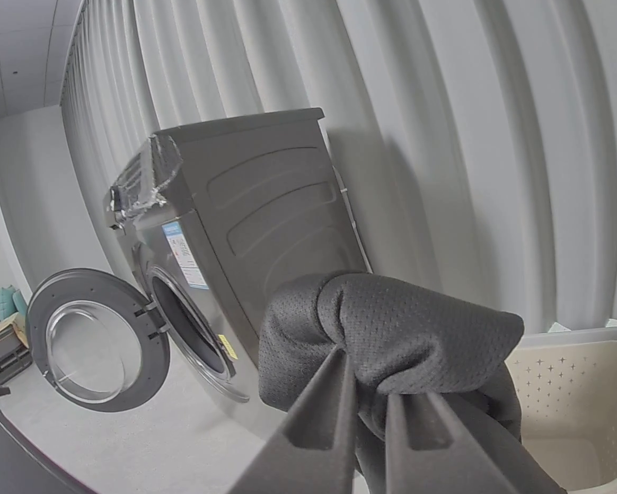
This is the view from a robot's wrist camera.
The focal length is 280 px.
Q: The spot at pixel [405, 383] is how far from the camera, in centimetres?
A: 6.8 cm
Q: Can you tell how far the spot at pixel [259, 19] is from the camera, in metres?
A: 0.728 m
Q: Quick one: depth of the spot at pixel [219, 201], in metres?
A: 0.432 m
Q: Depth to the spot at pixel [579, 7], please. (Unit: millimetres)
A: 257 mm
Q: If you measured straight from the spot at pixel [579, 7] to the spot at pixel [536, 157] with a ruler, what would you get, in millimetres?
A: 370 mm
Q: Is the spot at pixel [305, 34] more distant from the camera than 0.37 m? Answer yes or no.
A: yes
